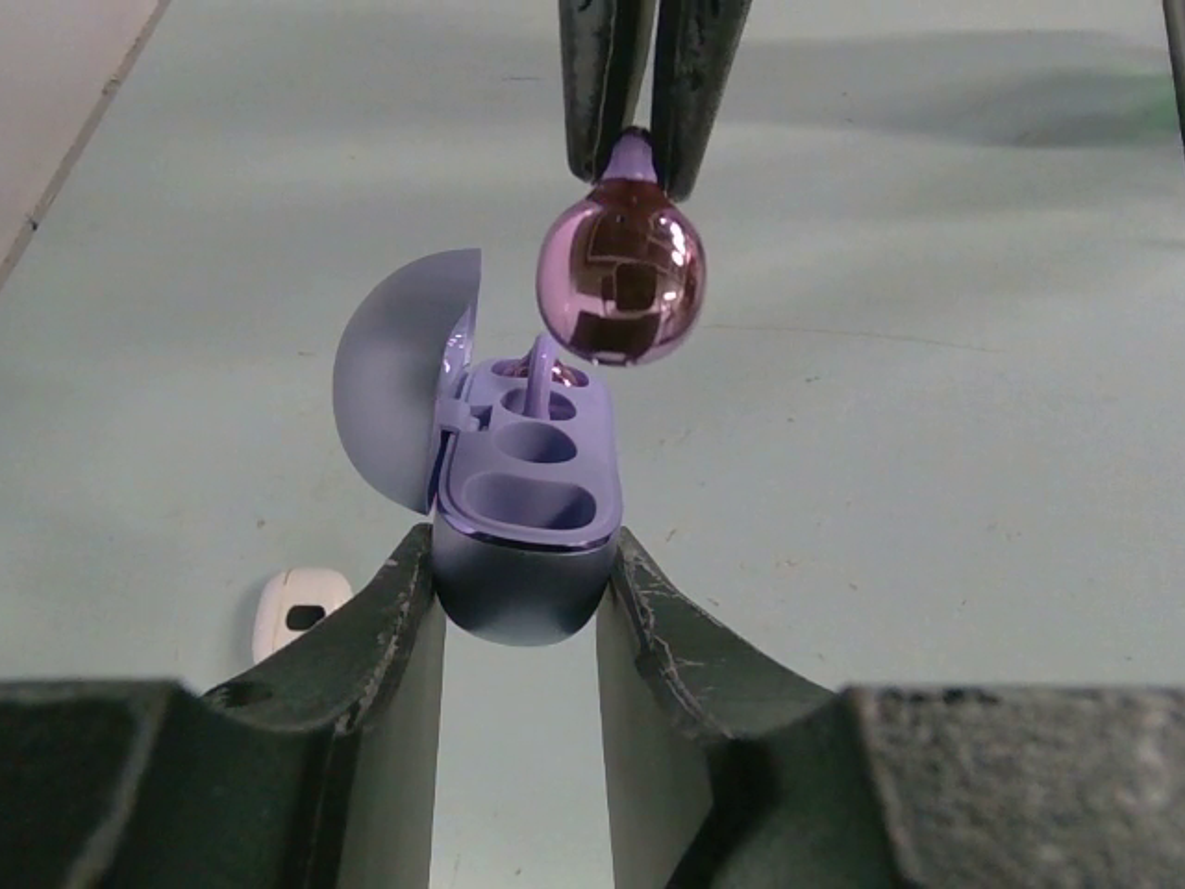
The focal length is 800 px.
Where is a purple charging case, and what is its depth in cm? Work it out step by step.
Position in the image: (476, 439)
Opposite edges: (385, 280), (595, 609)
Span in the image = sqrt((595 - 385)**2 + (609 - 280)**2) = 390 px
Physical span ~ 6.0 cm
Depth = focal length * physical span / span in the image = 800 * 6.0 / 390 = 12.3 cm
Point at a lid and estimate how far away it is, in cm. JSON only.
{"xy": [404, 347], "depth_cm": 11.3}
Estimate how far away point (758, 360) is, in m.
0.41
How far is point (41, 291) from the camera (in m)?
0.52
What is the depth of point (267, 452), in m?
0.44
